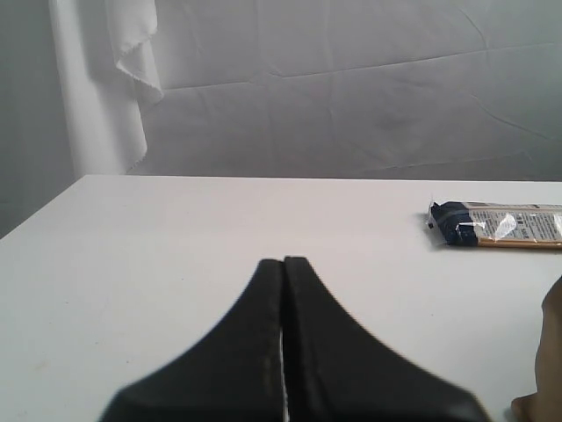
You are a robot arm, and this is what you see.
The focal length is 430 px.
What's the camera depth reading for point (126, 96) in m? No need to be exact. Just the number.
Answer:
0.89
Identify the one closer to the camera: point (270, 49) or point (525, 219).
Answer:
point (525, 219)
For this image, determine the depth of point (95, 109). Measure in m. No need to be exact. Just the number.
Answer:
0.85
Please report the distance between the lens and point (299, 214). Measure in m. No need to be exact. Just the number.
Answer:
0.57
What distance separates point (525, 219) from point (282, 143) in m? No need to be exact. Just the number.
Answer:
0.56
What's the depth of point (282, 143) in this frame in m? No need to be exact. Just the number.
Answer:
0.97
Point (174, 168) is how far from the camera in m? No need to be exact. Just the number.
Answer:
0.99
